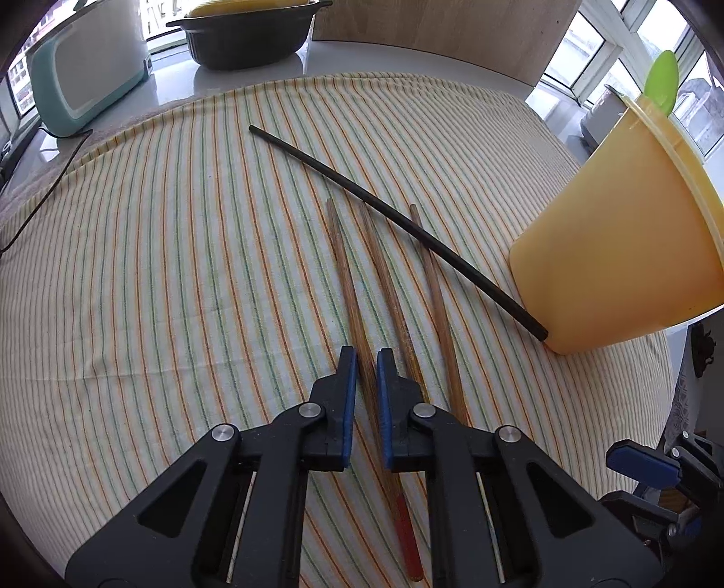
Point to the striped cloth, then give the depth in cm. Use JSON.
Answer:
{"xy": [158, 271], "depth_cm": 11.9}

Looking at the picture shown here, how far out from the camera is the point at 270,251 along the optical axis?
138 mm

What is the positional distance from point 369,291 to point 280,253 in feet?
0.16

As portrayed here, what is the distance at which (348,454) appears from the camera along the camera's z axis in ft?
0.22

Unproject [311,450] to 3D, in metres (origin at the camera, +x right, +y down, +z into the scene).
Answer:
(-0.014, 0.046, 0.067)

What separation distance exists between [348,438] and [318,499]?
0.189ft

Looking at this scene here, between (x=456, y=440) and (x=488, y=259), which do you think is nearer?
(x=456, y=440)

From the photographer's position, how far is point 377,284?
0.472ft

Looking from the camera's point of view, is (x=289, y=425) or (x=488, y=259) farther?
(x=488, y=259)

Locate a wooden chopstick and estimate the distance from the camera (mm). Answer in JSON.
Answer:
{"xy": [348, 289], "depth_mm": 137}

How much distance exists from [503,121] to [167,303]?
378 mm

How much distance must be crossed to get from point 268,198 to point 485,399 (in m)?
0.17

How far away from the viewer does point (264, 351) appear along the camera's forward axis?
11.8cm

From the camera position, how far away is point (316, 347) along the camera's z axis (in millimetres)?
125

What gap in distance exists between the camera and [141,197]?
13.2 cm

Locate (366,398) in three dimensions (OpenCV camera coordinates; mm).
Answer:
(2, 52, 120)

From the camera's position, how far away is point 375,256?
0.15m

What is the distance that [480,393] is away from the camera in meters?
0.13

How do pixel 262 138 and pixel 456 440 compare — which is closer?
pixel 456 440
